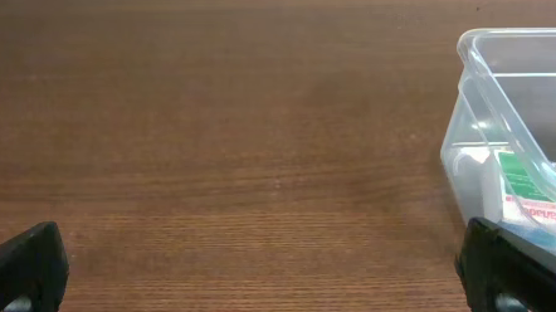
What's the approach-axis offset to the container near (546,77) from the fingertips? 18.1 centimeters.
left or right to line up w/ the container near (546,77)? Right.
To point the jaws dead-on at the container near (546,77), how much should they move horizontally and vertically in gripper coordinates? Right: 18.8 centimeters and down: 3.5 centimeters.
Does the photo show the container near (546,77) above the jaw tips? Yes.
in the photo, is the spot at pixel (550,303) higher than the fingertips No.
